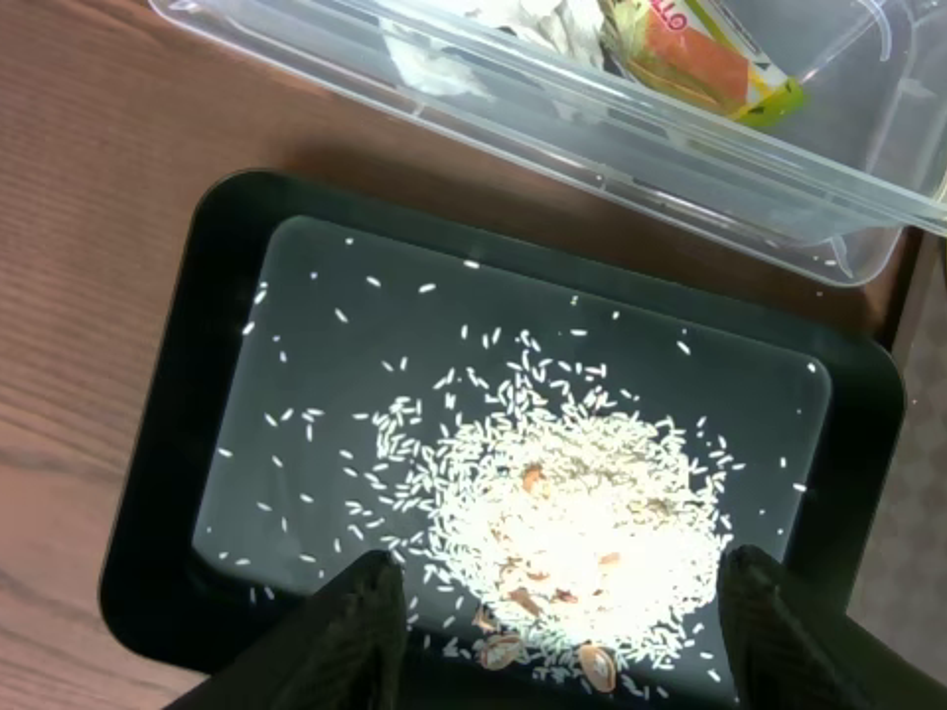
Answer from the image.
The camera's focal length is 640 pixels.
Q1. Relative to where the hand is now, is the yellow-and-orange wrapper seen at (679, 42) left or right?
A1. Right.

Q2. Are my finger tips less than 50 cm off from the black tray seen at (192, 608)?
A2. Yes.

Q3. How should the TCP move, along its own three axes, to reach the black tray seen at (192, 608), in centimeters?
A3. Left by 15.2 cm; down by 14.0 cm; forward by 12.1 cm.

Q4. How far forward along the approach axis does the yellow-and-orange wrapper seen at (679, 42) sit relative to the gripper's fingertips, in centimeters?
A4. Roughly 21.1 cm.

